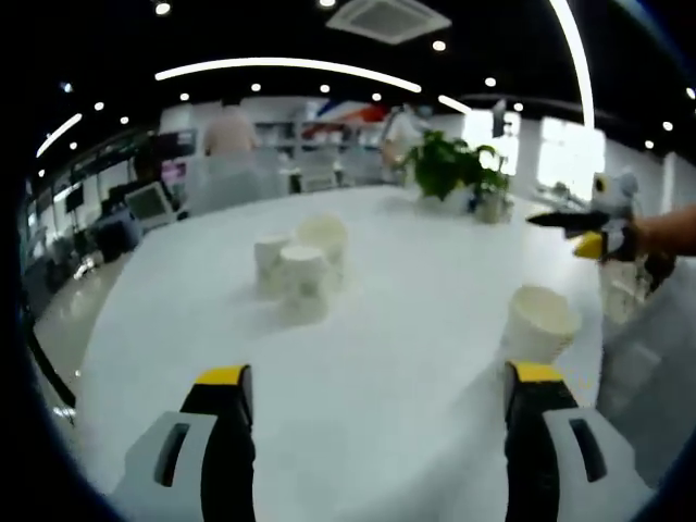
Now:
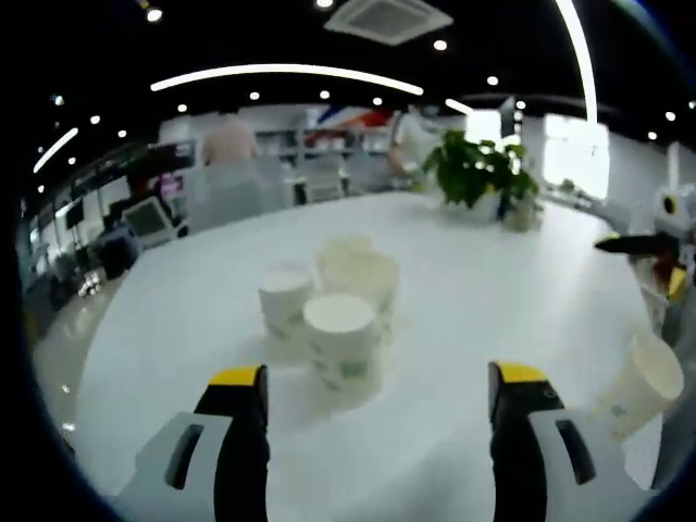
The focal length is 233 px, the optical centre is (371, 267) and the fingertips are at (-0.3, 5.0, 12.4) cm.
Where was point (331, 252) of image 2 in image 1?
[307, 225]
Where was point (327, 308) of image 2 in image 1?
[297, 252]
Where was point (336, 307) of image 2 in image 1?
[302, 251]
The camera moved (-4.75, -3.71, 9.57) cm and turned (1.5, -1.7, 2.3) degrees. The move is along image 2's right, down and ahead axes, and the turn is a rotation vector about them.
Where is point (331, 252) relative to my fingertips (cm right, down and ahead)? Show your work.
Match in image 1: (307, 225)
Lens distortion: too large to triangulate
Depth by eye: about 27.8 cm
Right of the camera = (x - centre x) * depth / focal length = (331 - 371) * 27.8 / 233 = -4.8 cm
Down from the camera = (y - centre y) * depth / focal length = (252 - 267) * 27.8 / 233 = -1.8 cm
From the fingertips = (right, down, depth) - fingertips = (-4.8, -1.8, 27.8) - (-0.3, 5.0, 12.4) = (-4.5, -6.8, 15.4) cm
Would the fingertips close on that exact spot? no
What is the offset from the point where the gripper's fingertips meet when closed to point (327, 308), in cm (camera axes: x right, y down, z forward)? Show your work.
Match in image 1: (297, 252)
Lens distortion: small
Without the rotation = (297, 252) rotated by (-1.5, 1.7, -2.3) degrees = (304, 261)
Parallax in y = 261 - 308 = -47 px
Pixels from centre = 261 - 267 = -6 px
Depth = (focal length * move down - pixels from centre * move ahead) / parallax = (233 * (-3.71) - (-6) * 9.57) / (-47) = (-864.43 - (-57.42)) / (-47) = -807.01 / (-47) = 17.2 cm
Right of the camera = (x - centre x) * depth / focal length = (327 - 371) * 17.2 / 233 = -3.2 cm
Down from the camera = (y - centre y) * depth / focal length = (308 - 267) * 17.2 / 233 = 3.0 cm
From the fingertips = (right, down, depth) - fingertips = (-3.2, 3.0, 17.2) - (-0.3, 5.0, 12.4) = (-2.9, -2.0, 4.8) cm
Would the fingertips close on that exact spot? no
